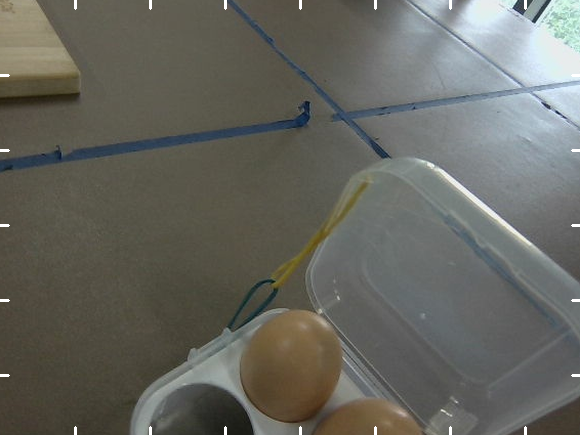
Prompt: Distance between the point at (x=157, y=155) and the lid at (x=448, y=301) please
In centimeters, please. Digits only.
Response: 21.8

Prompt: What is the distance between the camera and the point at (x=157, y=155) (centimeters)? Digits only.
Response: 33.4

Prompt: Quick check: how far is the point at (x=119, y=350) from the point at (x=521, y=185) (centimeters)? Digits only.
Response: 43.0

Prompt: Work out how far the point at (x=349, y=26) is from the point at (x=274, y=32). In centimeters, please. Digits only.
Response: 14.6

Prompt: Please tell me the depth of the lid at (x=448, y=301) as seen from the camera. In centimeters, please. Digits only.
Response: 21.8

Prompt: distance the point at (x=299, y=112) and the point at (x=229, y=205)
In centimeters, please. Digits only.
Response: 15.5

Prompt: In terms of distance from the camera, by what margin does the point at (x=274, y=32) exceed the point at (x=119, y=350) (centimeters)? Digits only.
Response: 31.5

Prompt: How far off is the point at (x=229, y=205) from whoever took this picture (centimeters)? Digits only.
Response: 32.6

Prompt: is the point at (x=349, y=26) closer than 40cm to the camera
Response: No.

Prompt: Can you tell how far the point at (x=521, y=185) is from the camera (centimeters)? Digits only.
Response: 49.7

